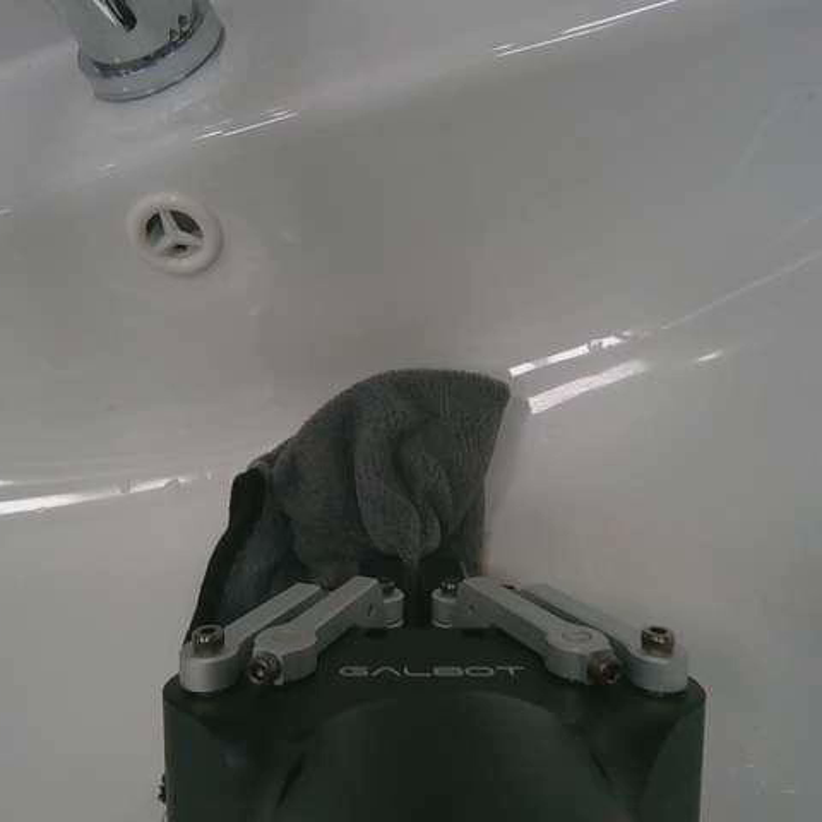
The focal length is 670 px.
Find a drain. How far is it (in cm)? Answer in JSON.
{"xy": [175, 235], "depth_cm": 20.3}
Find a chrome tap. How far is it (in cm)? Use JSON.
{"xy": [137, 43], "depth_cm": 19.9}
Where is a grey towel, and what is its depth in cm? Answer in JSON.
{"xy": [377, 478], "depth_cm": 18.4}
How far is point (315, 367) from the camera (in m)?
0.24
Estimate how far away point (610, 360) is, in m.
0.22
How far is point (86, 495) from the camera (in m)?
0.26
